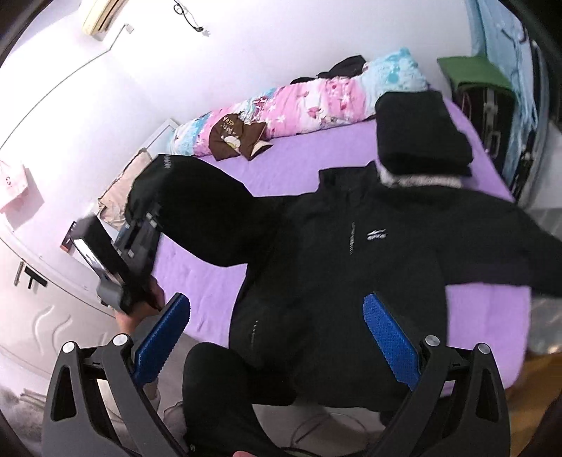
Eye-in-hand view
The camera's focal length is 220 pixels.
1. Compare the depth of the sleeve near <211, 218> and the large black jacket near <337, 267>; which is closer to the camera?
the sleeve
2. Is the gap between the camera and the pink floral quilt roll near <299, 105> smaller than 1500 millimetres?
yes
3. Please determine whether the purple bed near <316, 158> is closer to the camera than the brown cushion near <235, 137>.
yes
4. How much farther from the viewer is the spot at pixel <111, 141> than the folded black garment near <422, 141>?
932 millimetres
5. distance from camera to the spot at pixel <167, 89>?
1420 millimetres
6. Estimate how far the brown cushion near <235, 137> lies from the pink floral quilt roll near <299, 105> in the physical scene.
417 millimetres
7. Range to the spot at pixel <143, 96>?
1470 millimetres
